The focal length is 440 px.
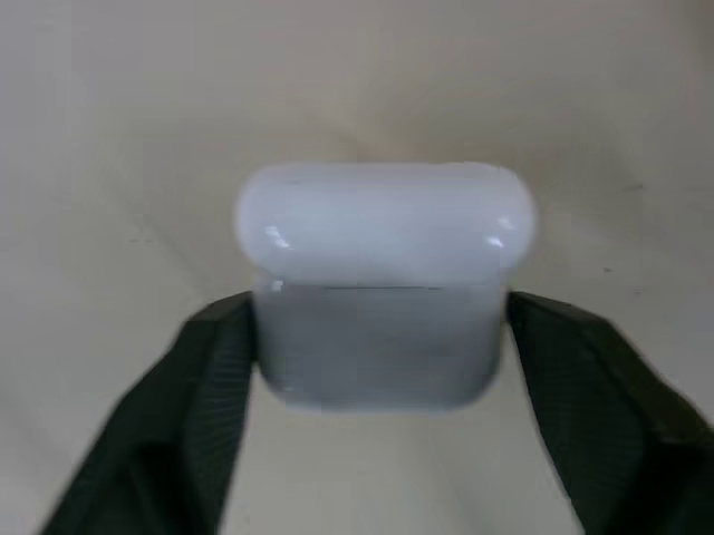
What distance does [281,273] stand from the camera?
81 millimetres

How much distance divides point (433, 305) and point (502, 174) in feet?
0.09

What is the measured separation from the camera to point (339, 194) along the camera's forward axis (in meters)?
0.08

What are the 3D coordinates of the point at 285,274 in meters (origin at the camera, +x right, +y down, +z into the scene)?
(-0.013, 0.001, 0.080)

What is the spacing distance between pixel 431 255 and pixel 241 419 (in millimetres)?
47

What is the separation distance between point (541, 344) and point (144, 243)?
94 mm

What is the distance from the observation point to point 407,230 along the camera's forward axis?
0.07m

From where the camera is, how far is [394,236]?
7.5 cm

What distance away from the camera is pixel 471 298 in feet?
0.27

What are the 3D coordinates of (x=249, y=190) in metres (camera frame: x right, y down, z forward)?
(-0.020, -0.015, 0.080)

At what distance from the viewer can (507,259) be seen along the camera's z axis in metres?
0.08

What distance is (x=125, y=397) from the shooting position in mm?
65

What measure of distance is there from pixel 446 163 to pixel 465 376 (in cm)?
4.2

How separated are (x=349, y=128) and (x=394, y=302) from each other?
4.2cm

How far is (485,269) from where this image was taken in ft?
0.25

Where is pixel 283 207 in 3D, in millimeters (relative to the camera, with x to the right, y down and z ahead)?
(-13, -11, 76)

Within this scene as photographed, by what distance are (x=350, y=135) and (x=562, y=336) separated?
6.0 cm

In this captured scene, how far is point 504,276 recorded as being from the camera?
80mm
